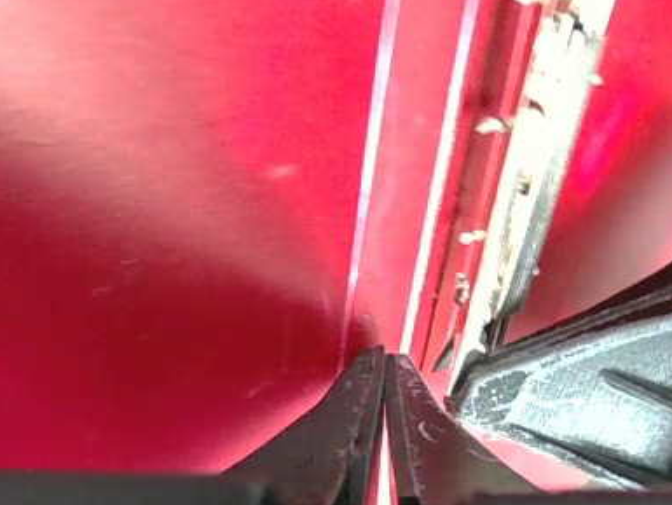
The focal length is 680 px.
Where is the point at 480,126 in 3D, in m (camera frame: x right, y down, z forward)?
(0.029, -0.025, 0.133)

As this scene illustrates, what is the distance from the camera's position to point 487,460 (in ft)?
0.276

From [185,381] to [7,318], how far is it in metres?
0.033

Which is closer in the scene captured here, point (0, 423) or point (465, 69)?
point (0, 423)

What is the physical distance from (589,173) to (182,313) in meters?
0.109

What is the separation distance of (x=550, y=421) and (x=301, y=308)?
0.231ft

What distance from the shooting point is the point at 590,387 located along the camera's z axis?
15.4 centimetres

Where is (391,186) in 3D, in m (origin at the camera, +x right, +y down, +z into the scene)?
(0.011, -0.012, 0.127)

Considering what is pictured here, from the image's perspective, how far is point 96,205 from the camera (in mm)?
94

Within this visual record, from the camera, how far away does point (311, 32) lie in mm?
101

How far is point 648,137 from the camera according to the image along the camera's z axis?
176mm

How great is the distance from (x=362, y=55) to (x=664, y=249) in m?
0.153

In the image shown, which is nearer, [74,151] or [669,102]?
[74,151]

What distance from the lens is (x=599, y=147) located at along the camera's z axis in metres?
0.164

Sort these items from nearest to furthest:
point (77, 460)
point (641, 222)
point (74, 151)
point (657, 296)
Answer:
point (74, 151)
point (77, 460)
point (657, 296)
point (641, 222)

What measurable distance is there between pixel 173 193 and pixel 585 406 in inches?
4.28

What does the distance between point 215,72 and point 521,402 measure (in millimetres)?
102

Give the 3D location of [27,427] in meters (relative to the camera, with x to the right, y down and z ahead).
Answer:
(-0.045, 0.026, 0.103)

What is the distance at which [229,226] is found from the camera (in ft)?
0.355

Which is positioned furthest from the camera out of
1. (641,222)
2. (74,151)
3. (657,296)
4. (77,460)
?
(641,222)

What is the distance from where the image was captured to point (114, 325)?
10.4cm

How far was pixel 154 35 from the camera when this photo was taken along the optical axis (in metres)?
0.087

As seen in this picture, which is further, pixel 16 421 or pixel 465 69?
pixel 465 69
